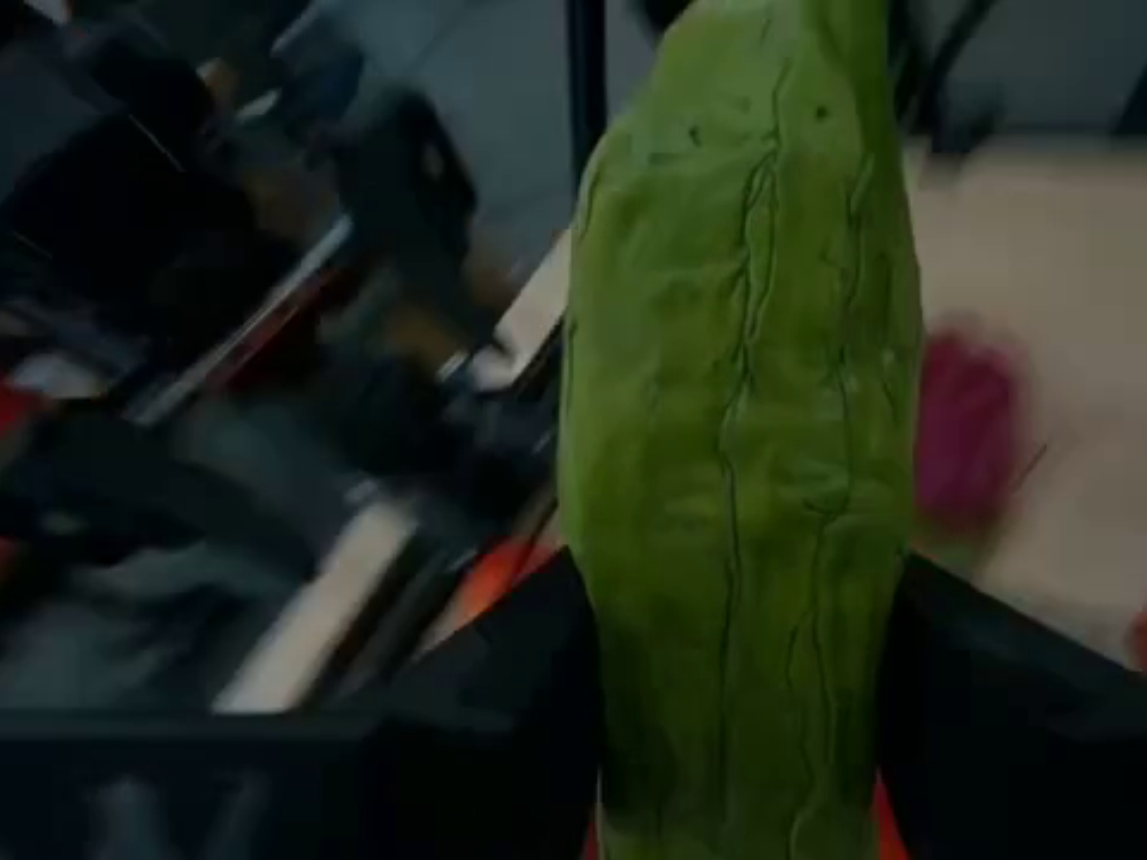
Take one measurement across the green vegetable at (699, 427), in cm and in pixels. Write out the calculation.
True span ≈ 3.5 cm
Opposite edges: (561, 422), (912, 436)
Span in pixels = √((912 - 561)² + (436 - 422)²) = 351 px
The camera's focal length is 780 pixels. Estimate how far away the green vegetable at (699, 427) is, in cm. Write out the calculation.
Depth = focal length × true span / span in pixels = 780 × 3.5 / 351 = 7.8 cm
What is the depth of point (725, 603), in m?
0.075
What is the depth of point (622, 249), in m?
0.073
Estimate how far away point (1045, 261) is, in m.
0.450
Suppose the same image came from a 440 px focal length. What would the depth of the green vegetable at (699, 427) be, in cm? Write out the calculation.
Depth = focal length × true span / span in pixels = 440 × 3.5 / 351 = 4.4 cm
